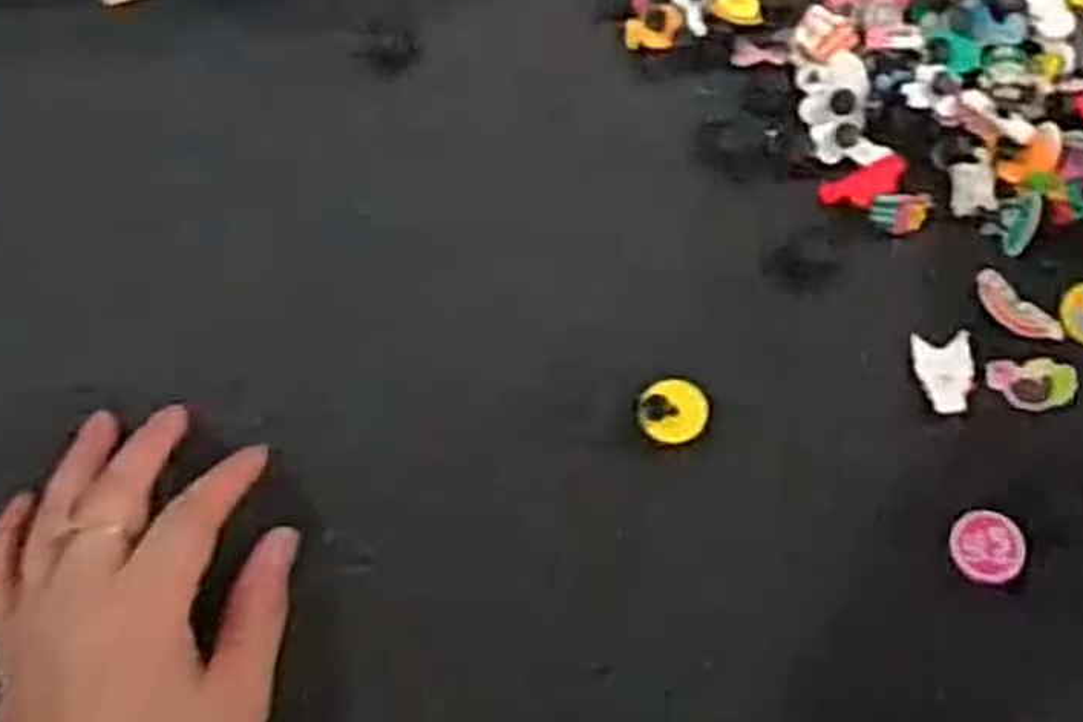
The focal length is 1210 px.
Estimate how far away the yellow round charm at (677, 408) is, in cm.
46.0
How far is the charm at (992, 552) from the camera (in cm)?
43.1
